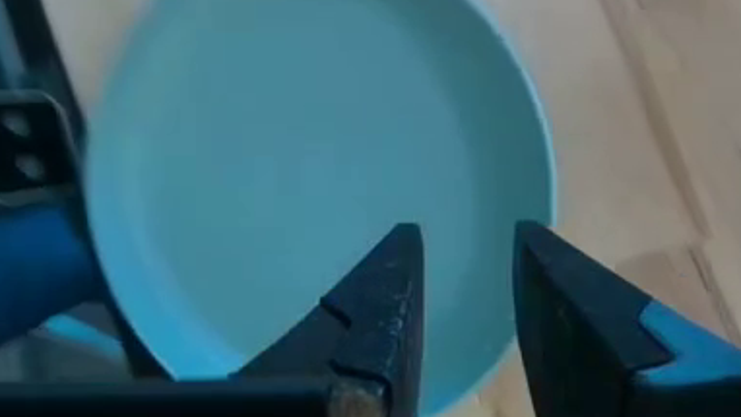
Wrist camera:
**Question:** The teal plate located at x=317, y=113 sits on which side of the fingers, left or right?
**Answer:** For the teal plate located at x=317, y=113, it's left.

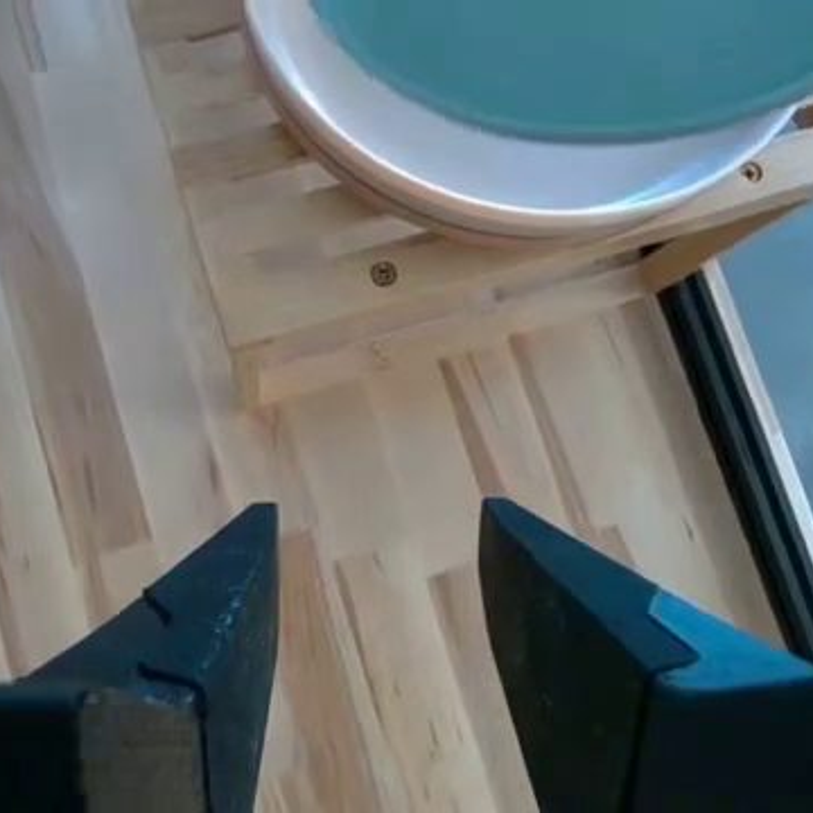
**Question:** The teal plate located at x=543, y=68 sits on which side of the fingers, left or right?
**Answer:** For the teal plate located at x=543, y=68, it's right.

